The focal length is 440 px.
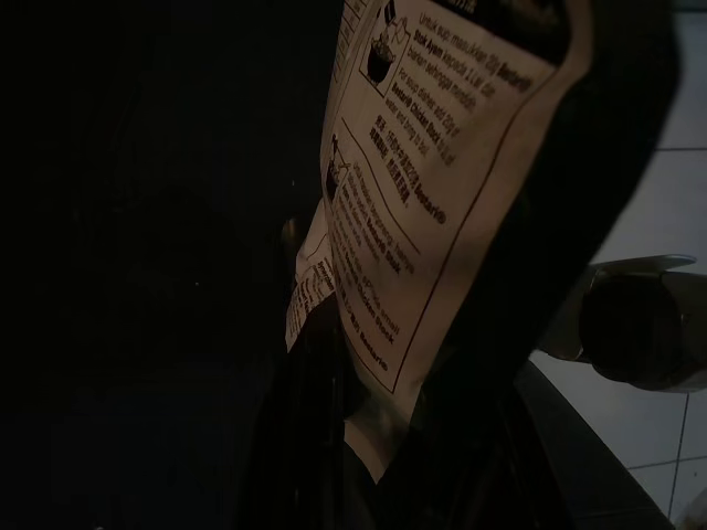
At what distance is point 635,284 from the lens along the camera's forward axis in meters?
0.300

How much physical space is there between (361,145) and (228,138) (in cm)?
49.9

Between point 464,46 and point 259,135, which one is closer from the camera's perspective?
point 464,46

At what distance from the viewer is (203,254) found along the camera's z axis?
0.556 metres

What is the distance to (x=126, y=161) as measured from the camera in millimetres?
519

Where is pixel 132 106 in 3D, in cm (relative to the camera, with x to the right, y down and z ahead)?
(-25.6, -18.4, 50.3)

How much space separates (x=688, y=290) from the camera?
0.273 m

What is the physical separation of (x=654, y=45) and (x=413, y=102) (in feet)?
0.097

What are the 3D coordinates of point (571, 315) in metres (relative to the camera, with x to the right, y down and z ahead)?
(0.168, 0.038, 0.340)

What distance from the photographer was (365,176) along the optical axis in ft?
0.235

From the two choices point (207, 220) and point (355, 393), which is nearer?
point (355, 393)

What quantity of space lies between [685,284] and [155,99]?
0.536 m

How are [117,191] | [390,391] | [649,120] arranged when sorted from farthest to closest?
[117,191]
[390,391]
[649,120]

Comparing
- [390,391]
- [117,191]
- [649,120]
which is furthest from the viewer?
[117,191]

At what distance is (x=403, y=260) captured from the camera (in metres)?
0.062

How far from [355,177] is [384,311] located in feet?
0.079

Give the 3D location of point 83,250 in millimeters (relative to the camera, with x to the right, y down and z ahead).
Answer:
(-329, -20, 531)

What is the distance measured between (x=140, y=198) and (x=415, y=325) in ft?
1.796

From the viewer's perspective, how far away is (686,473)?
32.02 inches

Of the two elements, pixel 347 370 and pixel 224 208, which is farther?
pixel 224 208

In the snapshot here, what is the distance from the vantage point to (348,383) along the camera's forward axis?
0.078m

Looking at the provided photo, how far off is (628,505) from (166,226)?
1.763ft

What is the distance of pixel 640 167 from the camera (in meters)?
0.049
